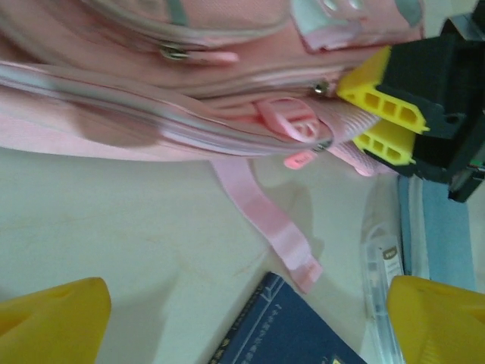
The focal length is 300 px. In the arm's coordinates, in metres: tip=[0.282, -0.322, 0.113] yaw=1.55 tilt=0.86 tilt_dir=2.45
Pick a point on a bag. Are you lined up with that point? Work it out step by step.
Bag: pixel (104, 98)
Where the gripper would land if lowered vertically: (150, 268)
Error right in the picture ~ -0.039 m
Error up in the picture ~ 0.071 m
Picture right, in the arm's axes = (cos(yaw), sin(yaw)) = (cos(1.55), sin(1.55)) = (0.021, 1.000)
Picture up, in the arm's axes = (-sin(yaw), cos(yaw)) = (-1.000, 0.021)
Move = error right * picture right + error up * picture up = -0.039 * (0.021, 1.000) + 0.071 * (-1.000, 0.021) = (-0.072, -0.038) m
Target = tip + move = (0.282, -0.322) + (-0.072, -0.038) = (0.210, -0.360) m
Length of the move = sqrt((-0.072)**2 + (-0.038)**2) = 0.081 m
Lined up (within 0.02 m)? 0.081 >= 0.02, so no
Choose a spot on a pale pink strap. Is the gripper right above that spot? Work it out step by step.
Pale pink strap: pixel (289, 242)
Where the gripper would land if lowered vertically: (150, 268)
Error right in the picture ~ 0.106 m
Error up in the picture ~ 0.013 m
Picture right, in the arm's axes = (cos(yaw), sin(yaw)) = (cos(1.55), sin(1.55)) = (0.021, 1.000)
Picture up, in the arm's axes = (-sin(yaw), cos(yaw)) = (-1.000, 0.021)
Move = error right * picture right + error up * picture up = 0.106 * (0.021, 1.000) + 0.013 * (-1.000, 0.021) = (-0.011, 0.106) m
Target = tip + move = (0.282, -0.322) + (-0.011, 0.106) = (0.271, -0.216) m
Length of the move = sqrt((-0.011)**2 + 0.106**2) = 0.107 m
Lined up (within 0.02 m)? 0.107 >= 0.02, so no
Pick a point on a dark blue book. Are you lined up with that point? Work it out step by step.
Dark blue book: pixel (276, 329)
Where the gripper would land if lowered vertically: (150, 268)
Error right in the picture ~ 0.087 m
Error up in the picture ~ -0.045 m
Picture right, in the arm's axes = (cos(yaw), sin(yaw)) = (cos(1.55), sin(1.55)) = (0.021, 1.000)
Picture up, in the arm's axes = (-sin(yaw), cos(yaw)) = (-1.000, 0.021)
Move = error right * picture right + error up * picture up = 0.087 * (0.021, 1.000) + (-0.045) * (-1.000, 0.021) = (0.047, 0.086) m
Target = tip + move = (0.282, -0.322) + (0.047, 0.086) = (0.329, -0.236) m
Length of the move = sqrt(0.047**2 + 0.086**2) = 0.098 m
Lined up (within 0.02 m)? 0.098 >= 0.02, so no
